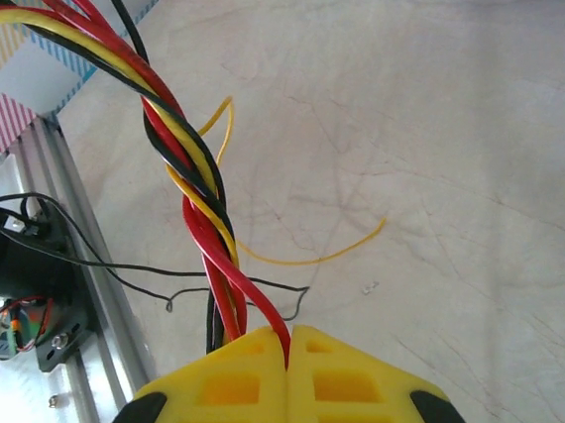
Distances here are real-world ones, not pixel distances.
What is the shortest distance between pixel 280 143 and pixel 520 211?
183mm

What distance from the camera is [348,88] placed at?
0.312 metres

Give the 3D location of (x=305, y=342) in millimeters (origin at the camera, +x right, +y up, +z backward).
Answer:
(5, -28, -83)

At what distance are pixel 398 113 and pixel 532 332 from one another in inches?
6.37

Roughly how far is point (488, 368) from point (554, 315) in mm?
42

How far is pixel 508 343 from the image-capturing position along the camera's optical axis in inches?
7.77

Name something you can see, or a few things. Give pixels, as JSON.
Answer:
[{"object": "black wire", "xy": [167, 273]}, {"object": "loose yellow wire", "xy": [313, 262]}]

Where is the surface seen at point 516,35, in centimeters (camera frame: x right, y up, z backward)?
(15.8, 11.9, -25.7)

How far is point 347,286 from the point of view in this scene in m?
0.250

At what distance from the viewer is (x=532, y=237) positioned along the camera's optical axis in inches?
8.24

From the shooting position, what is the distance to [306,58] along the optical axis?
349 mm

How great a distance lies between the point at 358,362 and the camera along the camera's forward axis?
74 mm

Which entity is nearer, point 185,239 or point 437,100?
point 437,100

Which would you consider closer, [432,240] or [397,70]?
[432,240]

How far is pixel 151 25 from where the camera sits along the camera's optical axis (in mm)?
525

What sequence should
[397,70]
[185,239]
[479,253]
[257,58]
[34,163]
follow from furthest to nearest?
[34,163]
[257,58]
[185,239]
[397,70]
[479,253]

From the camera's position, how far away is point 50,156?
52.2 centimetres

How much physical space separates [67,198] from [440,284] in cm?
42.0
